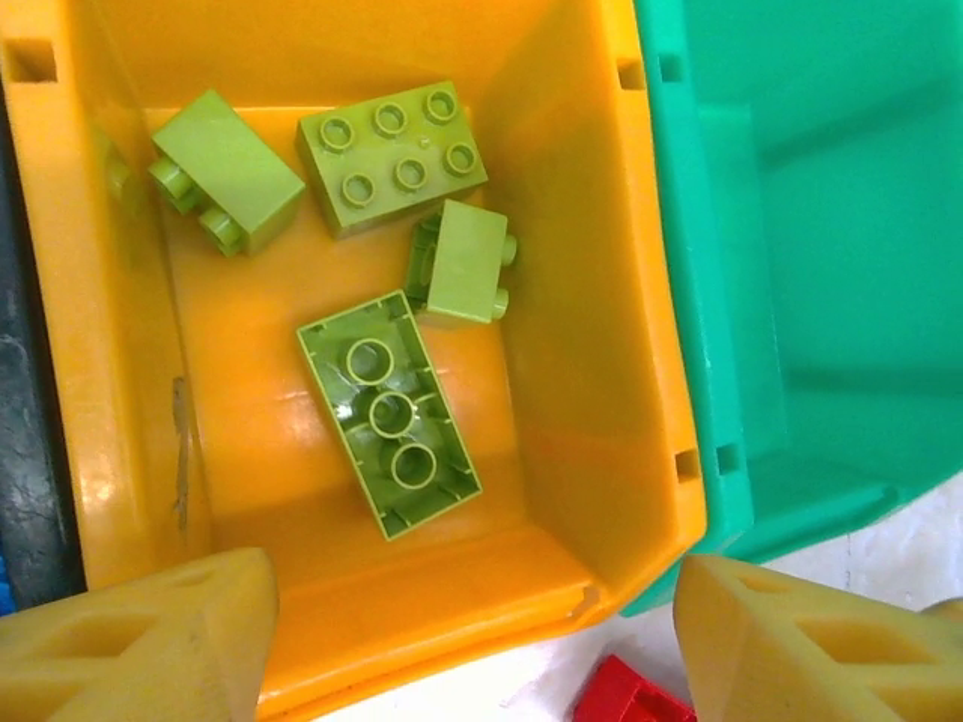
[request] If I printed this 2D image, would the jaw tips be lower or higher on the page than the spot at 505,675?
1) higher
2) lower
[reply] 1
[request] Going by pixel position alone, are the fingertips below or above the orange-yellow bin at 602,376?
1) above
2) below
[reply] 2
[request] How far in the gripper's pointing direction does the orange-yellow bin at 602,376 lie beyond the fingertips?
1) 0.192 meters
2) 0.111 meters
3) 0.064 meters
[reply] 3
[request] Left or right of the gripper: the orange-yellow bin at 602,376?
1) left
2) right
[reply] 2
